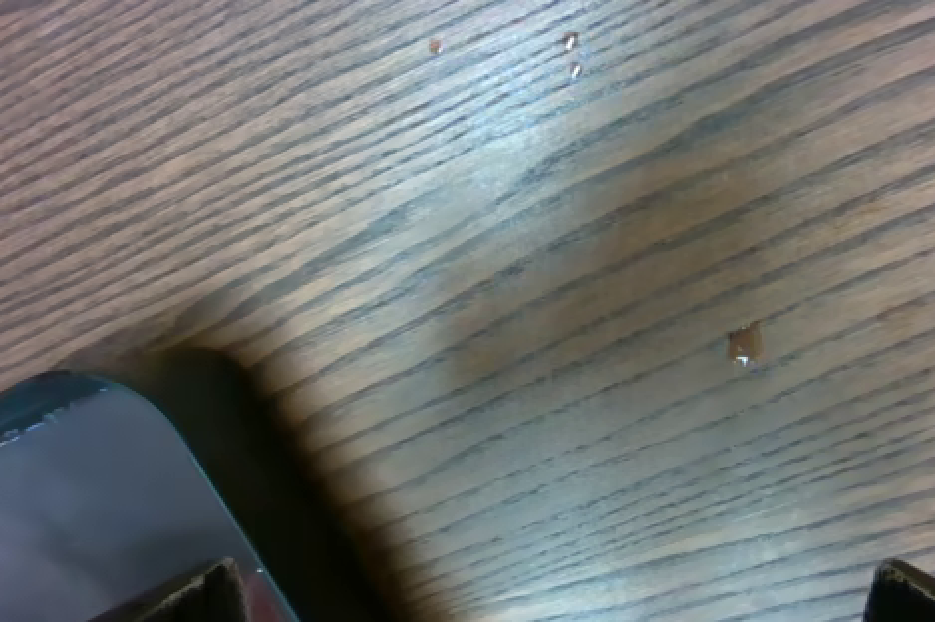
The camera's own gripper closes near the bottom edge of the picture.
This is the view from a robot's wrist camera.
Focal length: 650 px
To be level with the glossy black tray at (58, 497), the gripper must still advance 3 in.
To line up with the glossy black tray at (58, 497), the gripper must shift left.
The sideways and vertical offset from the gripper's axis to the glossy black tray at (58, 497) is 6 in left and 2 in down.
